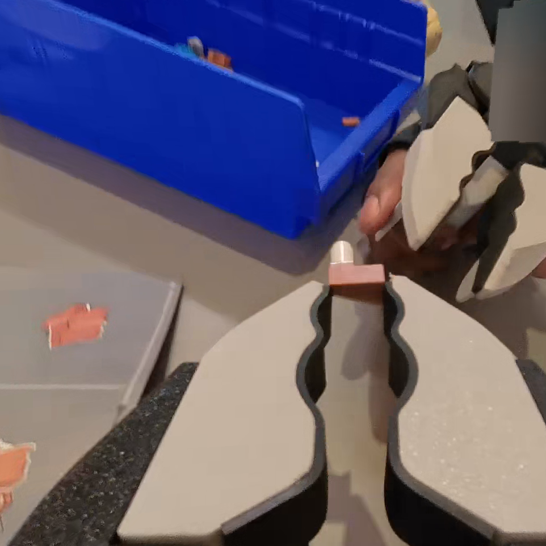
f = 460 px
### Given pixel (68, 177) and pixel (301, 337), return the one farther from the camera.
pixel (68, 177)

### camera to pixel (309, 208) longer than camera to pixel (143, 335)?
yes

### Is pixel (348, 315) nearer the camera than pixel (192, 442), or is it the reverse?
pixel (192, 442)

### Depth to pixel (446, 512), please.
about 59 mm

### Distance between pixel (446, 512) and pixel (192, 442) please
about 43 mm

